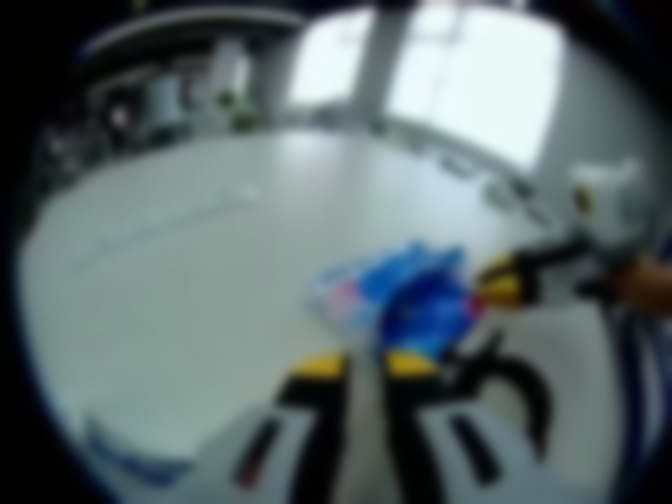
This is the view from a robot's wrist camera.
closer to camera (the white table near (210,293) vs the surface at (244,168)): the white table near (210,293)
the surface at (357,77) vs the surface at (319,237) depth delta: 195.3 cm
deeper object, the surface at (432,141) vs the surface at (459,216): the surface at (432,141)
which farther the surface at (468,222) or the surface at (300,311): the surface at (468,222)
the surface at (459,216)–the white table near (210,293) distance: 40.3 cm
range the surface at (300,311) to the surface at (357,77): 314.5 cm
